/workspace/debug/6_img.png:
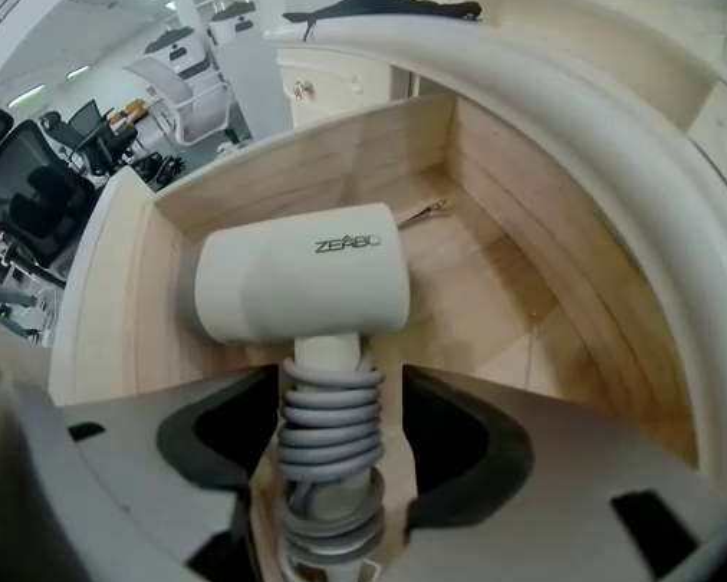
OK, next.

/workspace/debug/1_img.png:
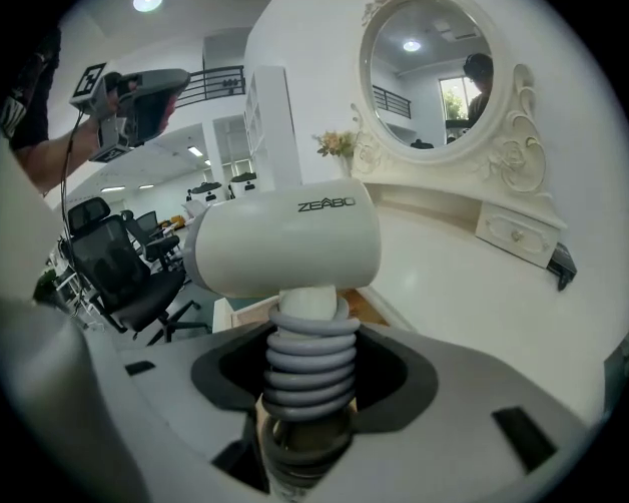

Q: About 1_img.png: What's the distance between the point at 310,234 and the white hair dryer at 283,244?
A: 1.4 cm
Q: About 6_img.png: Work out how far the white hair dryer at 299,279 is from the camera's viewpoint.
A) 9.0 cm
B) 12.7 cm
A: A
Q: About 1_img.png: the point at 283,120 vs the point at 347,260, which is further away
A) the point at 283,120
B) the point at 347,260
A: A
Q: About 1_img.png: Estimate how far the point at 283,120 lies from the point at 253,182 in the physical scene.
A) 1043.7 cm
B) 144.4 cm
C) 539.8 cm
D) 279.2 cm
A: B
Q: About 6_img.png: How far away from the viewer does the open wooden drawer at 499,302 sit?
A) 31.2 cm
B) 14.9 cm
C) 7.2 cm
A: B
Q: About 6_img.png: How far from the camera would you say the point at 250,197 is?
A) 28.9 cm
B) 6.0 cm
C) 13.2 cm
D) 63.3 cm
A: C
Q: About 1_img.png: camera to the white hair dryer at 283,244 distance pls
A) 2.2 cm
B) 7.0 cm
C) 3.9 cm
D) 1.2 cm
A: B
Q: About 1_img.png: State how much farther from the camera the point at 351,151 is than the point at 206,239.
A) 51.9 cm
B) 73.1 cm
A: A
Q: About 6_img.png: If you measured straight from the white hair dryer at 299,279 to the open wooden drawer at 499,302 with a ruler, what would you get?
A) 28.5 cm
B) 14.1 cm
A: B
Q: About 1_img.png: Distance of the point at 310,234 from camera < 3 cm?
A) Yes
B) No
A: B
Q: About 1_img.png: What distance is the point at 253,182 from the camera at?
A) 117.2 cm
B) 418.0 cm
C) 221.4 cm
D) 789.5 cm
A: C
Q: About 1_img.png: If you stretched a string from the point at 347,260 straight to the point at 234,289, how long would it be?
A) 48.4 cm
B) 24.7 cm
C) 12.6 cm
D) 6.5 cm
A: D
